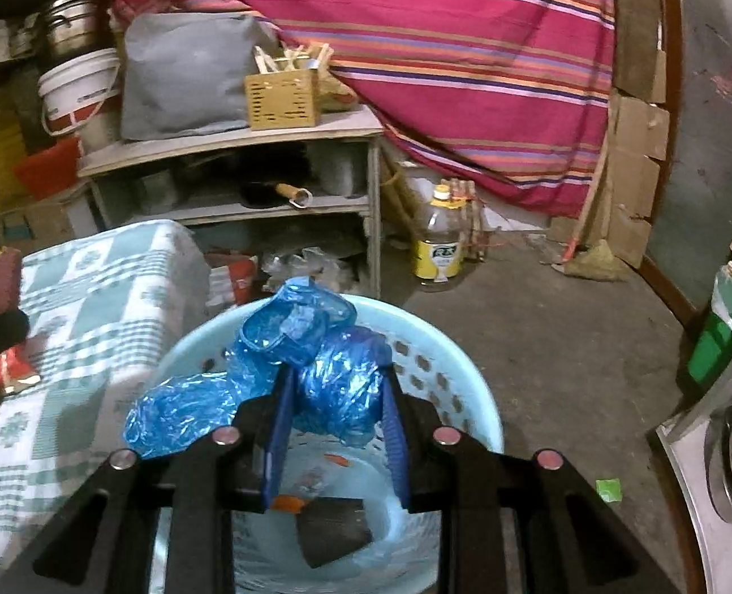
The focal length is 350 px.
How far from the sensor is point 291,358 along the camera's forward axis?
11.4cm

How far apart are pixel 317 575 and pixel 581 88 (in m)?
1.475

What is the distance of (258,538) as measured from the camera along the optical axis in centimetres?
28.8

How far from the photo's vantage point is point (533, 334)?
96.8cm

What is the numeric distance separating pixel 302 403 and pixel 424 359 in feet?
0.580

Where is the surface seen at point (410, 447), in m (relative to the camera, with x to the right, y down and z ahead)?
(0.011, 0.036, 0.078)

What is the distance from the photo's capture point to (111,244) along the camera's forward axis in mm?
422

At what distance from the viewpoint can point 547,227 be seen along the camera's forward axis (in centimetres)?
138.2

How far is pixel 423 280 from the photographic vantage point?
1.105m

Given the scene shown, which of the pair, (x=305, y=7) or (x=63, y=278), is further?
(x=305, y=7)

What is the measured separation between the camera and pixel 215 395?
119 mm

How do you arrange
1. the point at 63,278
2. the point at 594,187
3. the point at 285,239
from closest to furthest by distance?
1. the point at 63,278
2. the point at 285,239
3. the point at 594,187

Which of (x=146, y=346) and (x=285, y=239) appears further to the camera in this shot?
(x=285, y=239)

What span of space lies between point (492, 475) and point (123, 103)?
115.4 centimetres

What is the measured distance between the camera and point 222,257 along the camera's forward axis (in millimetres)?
979

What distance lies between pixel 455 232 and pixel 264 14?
88.3 cm

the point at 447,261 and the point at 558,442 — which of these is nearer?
the point at 558,442

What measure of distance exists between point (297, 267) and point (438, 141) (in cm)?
60.8

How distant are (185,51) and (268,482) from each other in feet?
2.910

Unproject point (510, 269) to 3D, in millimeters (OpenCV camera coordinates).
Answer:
(543, -98, 1224)

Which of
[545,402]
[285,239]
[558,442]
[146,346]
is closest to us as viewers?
[146,346]

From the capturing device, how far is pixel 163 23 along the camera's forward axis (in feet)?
1.808

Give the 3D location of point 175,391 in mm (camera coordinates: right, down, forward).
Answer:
(-73, 38, 117)
